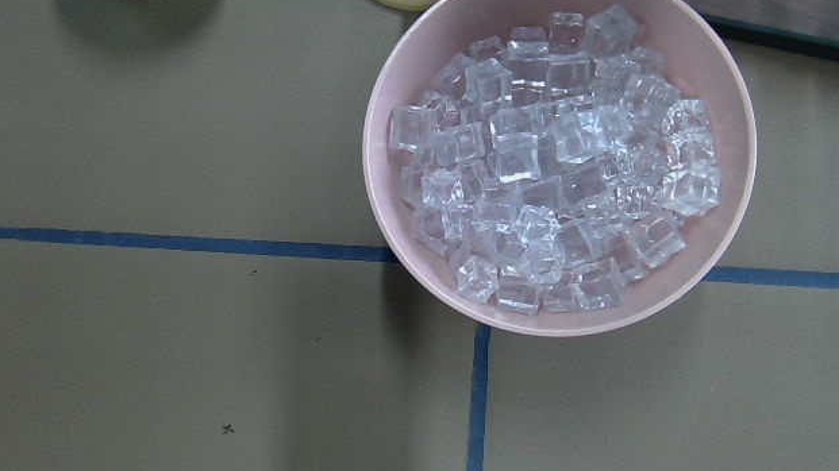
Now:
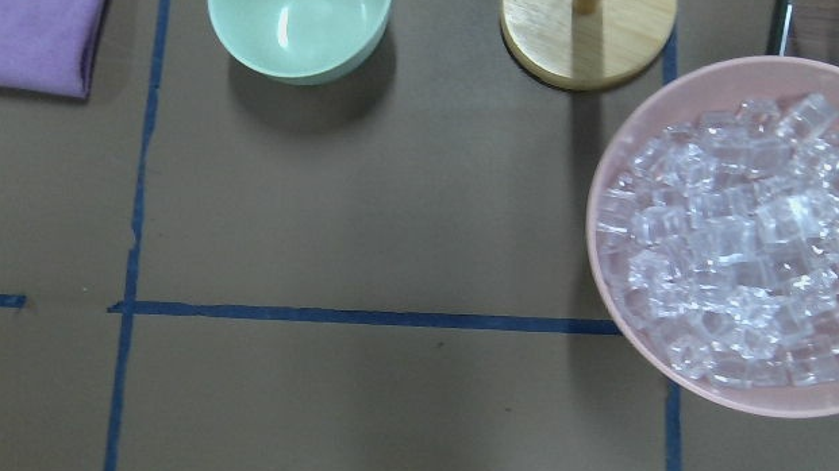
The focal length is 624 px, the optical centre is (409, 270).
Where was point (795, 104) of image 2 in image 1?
[596, 16]
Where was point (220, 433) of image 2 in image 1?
[26, 359]
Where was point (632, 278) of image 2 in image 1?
[426, 199]
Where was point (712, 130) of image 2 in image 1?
[515, 43]
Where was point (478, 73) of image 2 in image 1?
out of view
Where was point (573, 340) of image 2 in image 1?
[388, 270]
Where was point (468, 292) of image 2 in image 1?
[285, 218]
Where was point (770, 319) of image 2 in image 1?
[555, 240]
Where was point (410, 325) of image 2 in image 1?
[224, 252]
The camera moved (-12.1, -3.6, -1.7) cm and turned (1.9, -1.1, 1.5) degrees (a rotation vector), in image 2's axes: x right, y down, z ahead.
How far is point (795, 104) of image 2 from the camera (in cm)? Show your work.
Match in image 1: (596, 16)
Lens distortion: small
With the camera's turn undone = (596, 16) rotated by (-1.9, 1.1, -1.5) degrees = (600, 34)
Parallax in x = 600 − 795 = -195 px
Pixels from centre = 600 − 409 = 191 px
Depth = (focal length × move right − pixels from centre × move ahead) ÷ parallax = (624 × (-12.1) − 191 × (-1.7)) ÷ (-195) = (-7550.4 − (-324.7)) ÷ (-195) = -7225.7 ÷ (-195) = 37.1 cm
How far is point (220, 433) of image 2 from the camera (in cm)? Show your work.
Match in image 1: (26, 359)
Lens distortion: small
With the camera's turn undone = (26, 359) rotated by (-1.9, 1.1, -1.5) degrees = (43, 389)
Parallax in x = 43 − 220 = -177 px
Pixels from centre = 43 − 409 = -366 px
Depth = (focal length × move right − pixels from centre × move ahead) ÷ parallax = (624 × (-12.1) − (-366) × (-1.7)) ÷ (-177) = (-7550.4 − 622.2) ÷ (-177) = -8172.6 ÷ (-177) = 46.2 cm
